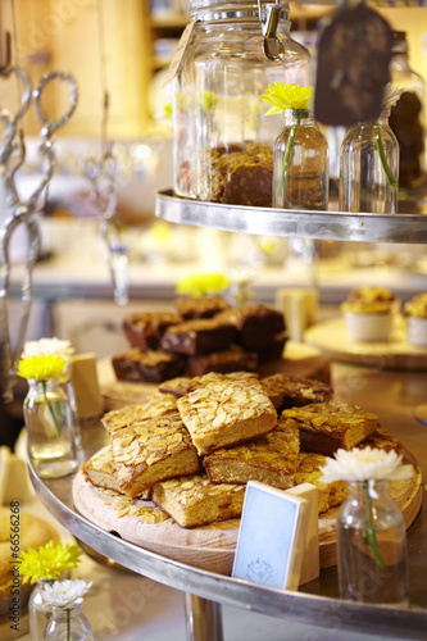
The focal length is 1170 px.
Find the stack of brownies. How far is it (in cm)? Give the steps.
Pixel: (199, 340)
Endpoints: (113, 357), (284, 328)
Apparent size = sqrt((284 - 113)^2 + (357 - 328)^2) = 173 px
Physical size ≈ 22.1 cm
Depth = focal length * physical size / apparent size = 1170 * 22.1 / 173 = 149.5 cm
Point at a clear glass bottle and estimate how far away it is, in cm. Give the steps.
Pixel: (408, 113)
Endpoints: (400, 31), (414, 186)
Apparent size = sqrt((414 - 400)^2 + (186 - 31)^2) = 156 px
Physical size ≈ 19.2 cm
Depth = focal length * physical size / apparent size = 1170 * 19.2 / 156 = 144.0 cm
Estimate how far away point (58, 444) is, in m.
1.247
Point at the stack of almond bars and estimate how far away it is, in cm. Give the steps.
Pixel: (226, 441)
Endpoints: (82, 467), (375, 416)
Apparent size = sqrt((375 - 82)^2 + (467 - 416)^2) = 297 px
Physical size ≈ 27.9 cm
Depth = focal length * physical size / apparent size = 1170 * 27.9 / 297 = 109.9 cm
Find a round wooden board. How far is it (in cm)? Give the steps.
Pixel: (217, 533)
Endpoints: (83, 516), (412, 521)
Apparent size = sqrt((412 - 83)^2 + (521 - 516)^2) = 329 px
Physical size ≈ 29.4 cm
Depth = focal length * physical size / apparent size = 1170 * 29.4 / 329 = 104.6 cm
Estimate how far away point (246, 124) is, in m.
1.275
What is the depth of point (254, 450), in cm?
108.3
